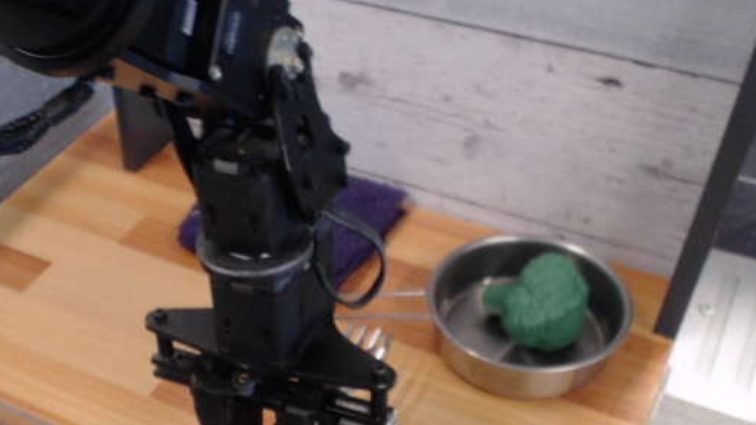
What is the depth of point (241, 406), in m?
0.365
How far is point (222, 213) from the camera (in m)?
0.291
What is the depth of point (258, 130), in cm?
29.9
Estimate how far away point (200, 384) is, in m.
0.342
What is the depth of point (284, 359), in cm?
32.0
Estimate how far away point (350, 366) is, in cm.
32.1
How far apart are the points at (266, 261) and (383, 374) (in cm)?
6.0
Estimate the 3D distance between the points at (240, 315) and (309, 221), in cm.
4.5
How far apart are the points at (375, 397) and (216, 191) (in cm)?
9.4
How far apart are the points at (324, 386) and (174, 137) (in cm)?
10.6
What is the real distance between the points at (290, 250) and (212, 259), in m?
0.026
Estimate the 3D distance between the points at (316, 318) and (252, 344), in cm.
3.1
